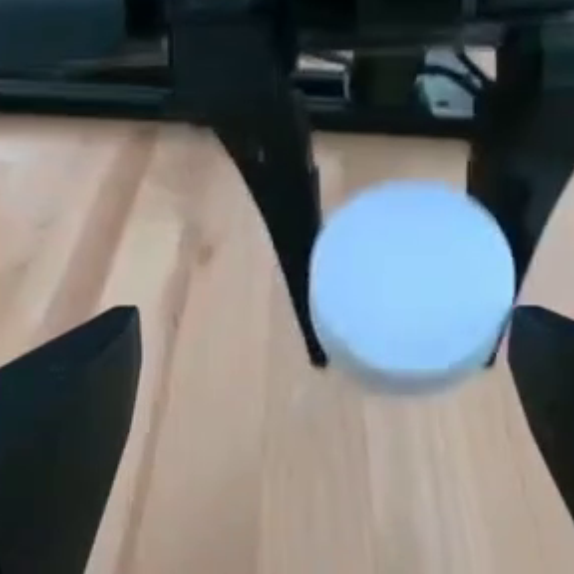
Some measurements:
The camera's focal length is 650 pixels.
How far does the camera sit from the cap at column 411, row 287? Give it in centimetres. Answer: about 11.1 centimetres
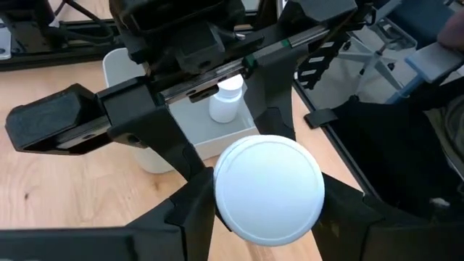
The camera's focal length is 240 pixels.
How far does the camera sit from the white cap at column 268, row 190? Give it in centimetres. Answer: about 7.5 centimetres
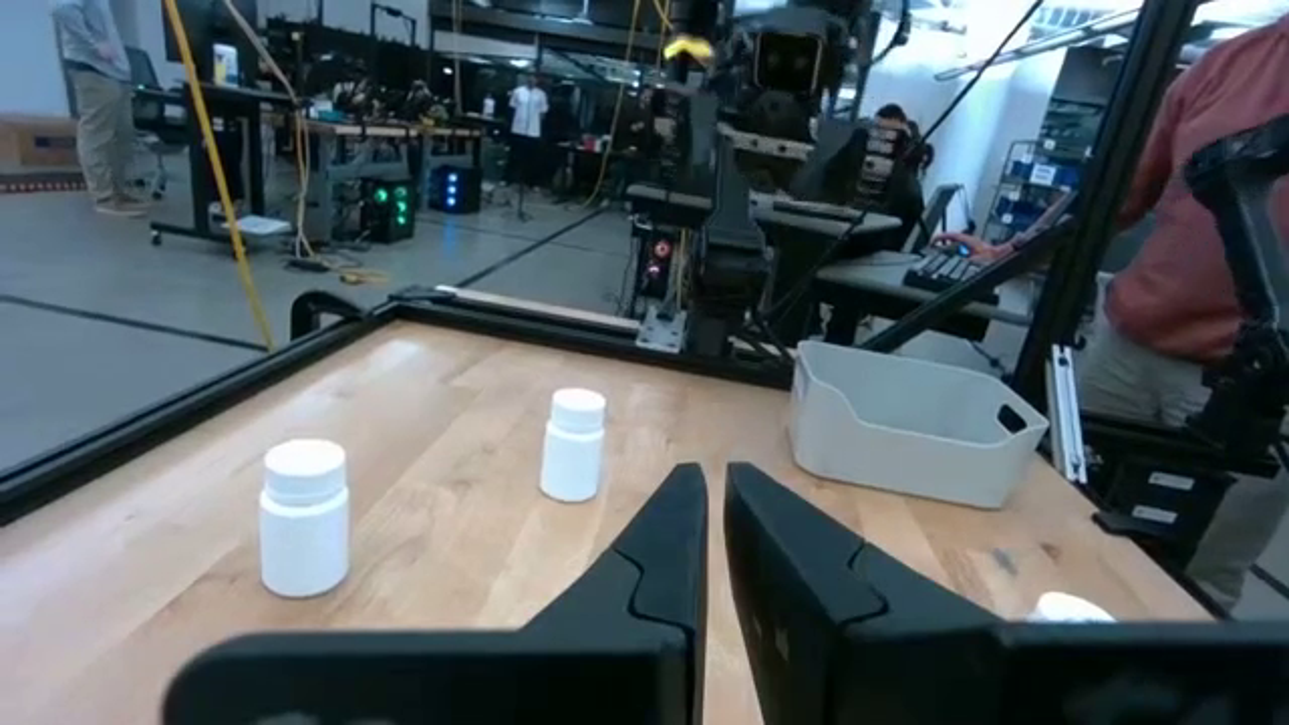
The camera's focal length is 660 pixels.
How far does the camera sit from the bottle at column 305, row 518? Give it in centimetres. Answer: about 31.1 centimetres
